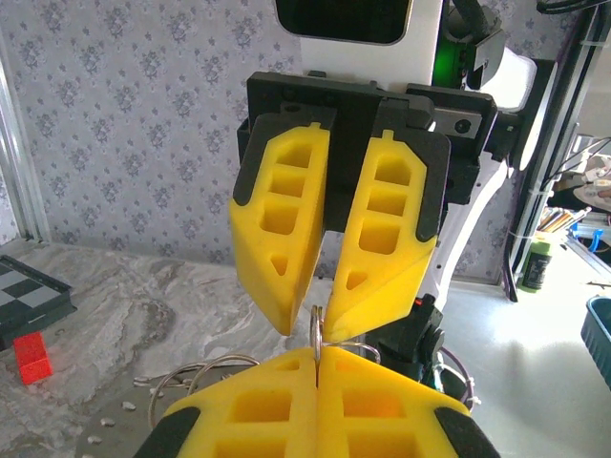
Prompt: the camera and the spot at (142, 104) more than 100 centimetres apart? (Y/N)
Response: N

Prompt: What depth would a depth sensor at the camera report for the spot at (364, 30) in centimeters?
Response: 12.5 centimetres

Prompt: So is the spot at (409, 186) further from the camera than 20 centimetres, would you say? (Y/N)
Response: N

Prompt: Please tell me the depth of the spot at (177, 138) as seen from the camera. In centimeters, please.
Response: 73.6 centimetres

Prompt: Roughly how much farther back than the spot at (42, 426) is the spot at (238, 163) in centimeters?
Response: 33.3 centimetres

Prompt: If you stretched a string from the spot at (142, 104) straight to the spot at (474, 44), how long would it be in centimeters?
Response: 65.6 centimetres

Prompt: camera to the spot at (474, 44) distance pls
In centimeters, please.
Response: 22.8 centimetres

